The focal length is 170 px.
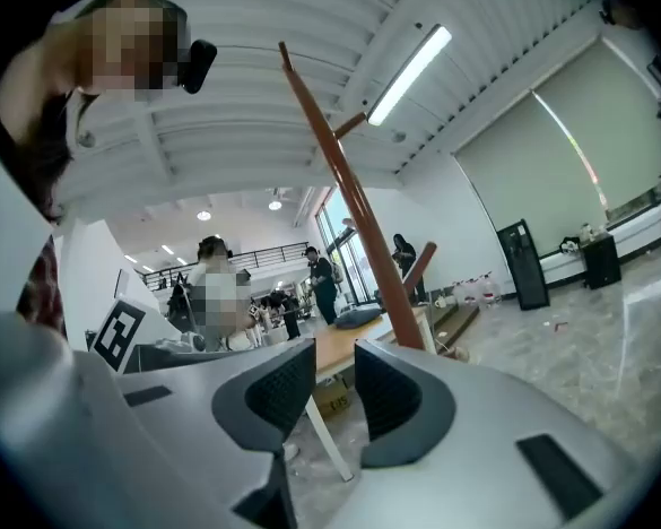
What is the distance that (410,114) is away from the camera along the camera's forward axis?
5.837 ft

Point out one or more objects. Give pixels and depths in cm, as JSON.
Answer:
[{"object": "pole", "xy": [349, 191], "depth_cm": 23.3}]

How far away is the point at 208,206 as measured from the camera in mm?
6178

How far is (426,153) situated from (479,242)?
73.12 inches

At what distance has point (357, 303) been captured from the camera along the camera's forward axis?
6286 mm

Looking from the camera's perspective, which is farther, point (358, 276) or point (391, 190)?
point (358, 276)

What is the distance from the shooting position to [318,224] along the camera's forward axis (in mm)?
7794

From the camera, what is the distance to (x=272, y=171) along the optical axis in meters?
2.168

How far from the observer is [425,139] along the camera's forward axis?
2.332m

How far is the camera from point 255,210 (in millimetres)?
7268

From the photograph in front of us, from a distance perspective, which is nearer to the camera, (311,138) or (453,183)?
(311,138)

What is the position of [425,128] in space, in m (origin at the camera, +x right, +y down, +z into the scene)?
(1.511, -2.179, 2.063)

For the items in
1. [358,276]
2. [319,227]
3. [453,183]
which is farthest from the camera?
[319,227]

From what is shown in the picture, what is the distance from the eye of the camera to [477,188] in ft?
6.918

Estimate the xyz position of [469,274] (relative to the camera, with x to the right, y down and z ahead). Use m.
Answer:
(2.416, 0.177, 2.474)

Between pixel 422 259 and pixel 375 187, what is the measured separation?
129.43 inches

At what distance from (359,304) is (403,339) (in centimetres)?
623.4

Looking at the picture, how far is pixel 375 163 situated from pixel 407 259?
6.277 ft
